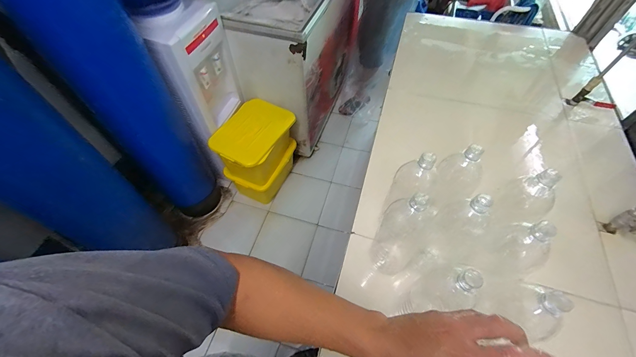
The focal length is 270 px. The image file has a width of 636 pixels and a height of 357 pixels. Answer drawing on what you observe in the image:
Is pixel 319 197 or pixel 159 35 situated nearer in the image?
pixel 159 35

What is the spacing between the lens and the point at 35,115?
1070 mm

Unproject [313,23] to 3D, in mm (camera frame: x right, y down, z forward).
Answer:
(-19, -680, 1200)

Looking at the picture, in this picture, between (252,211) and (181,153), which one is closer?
(181,153)

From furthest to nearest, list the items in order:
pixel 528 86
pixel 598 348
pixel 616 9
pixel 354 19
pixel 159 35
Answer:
pixel 354 19, pixel 528 86, pixel 616 9, pixel 159 35, pixel 598 348

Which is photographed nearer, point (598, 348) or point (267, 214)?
point (598, 348)

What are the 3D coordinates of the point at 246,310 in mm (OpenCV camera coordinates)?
(-85, 155, 322)

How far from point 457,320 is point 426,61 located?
3.984ft

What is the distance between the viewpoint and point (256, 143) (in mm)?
1338

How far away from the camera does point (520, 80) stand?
150.4 centimetres

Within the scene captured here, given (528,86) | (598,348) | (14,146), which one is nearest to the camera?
(598,348)

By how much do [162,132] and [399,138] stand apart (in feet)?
3.858

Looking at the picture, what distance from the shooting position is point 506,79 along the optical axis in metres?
1.530

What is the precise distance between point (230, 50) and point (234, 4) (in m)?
0.465

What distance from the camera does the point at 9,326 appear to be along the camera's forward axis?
0.129 m

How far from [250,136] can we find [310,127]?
1.439ft

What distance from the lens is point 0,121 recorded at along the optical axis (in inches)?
37.96

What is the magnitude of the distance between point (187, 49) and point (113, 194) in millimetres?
968

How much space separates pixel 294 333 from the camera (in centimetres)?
32.5

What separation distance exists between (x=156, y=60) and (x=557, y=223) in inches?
56.04

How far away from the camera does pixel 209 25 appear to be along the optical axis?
1.084 meters

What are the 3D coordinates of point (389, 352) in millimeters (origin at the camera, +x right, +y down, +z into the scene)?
(80, 194, 305)

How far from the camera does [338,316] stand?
0.328 meters
